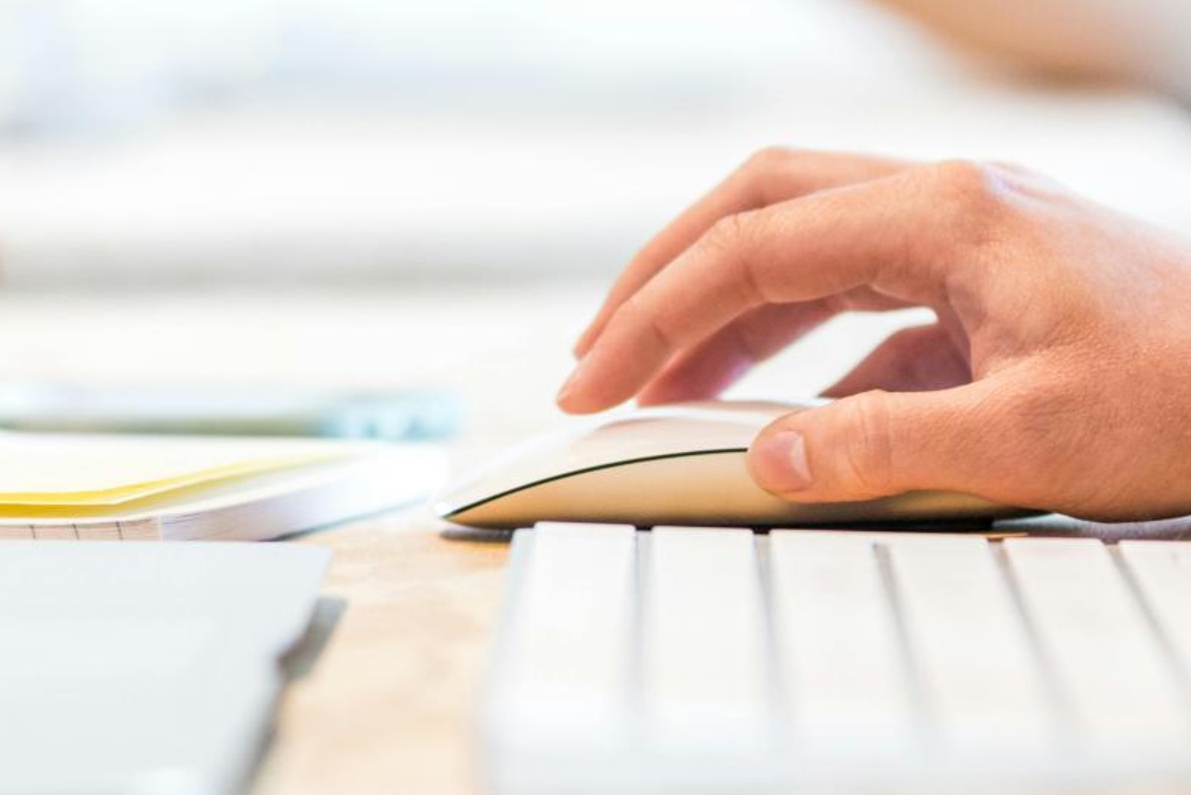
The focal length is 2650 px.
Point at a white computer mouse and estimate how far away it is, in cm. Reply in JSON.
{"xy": [668, 476], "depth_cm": 49.3}
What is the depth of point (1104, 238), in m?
0.489
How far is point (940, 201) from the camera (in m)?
0.498
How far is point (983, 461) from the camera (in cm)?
47.7
